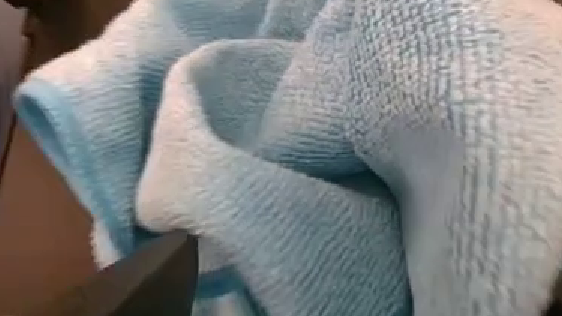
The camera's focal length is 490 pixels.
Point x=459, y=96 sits 3.1 in from the camera.
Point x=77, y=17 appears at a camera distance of 14.4 in.
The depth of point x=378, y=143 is 3.7 in.
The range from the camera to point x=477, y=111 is 3.0 in.
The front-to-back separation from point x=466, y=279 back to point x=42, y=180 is 10.0 in.
